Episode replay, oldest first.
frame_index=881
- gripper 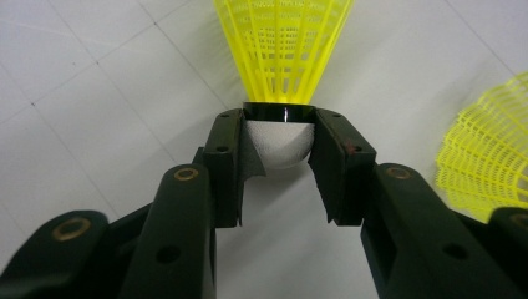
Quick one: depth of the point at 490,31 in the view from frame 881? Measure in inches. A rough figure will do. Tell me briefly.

5 in.

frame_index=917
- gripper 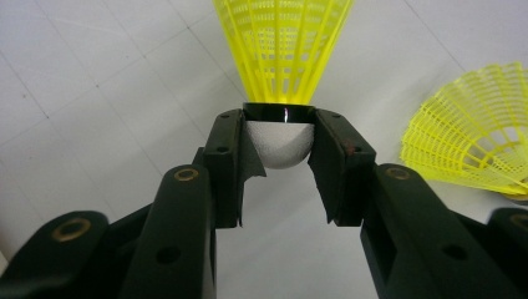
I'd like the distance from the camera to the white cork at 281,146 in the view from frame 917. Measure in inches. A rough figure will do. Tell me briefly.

Maybe 4 in.

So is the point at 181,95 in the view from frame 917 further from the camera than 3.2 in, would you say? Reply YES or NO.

YES.

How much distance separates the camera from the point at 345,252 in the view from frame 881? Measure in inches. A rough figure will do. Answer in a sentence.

I'd say 4 in.

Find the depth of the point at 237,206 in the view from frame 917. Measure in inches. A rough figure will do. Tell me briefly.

About 3 in from the camera.

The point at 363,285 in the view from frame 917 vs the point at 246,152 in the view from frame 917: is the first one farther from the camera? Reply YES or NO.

YES.

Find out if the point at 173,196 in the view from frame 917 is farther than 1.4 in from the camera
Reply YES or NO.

YES.

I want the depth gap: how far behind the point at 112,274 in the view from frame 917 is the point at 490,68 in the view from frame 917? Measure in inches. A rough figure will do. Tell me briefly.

3 in.

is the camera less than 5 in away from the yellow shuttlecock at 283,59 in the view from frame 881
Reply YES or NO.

YES.

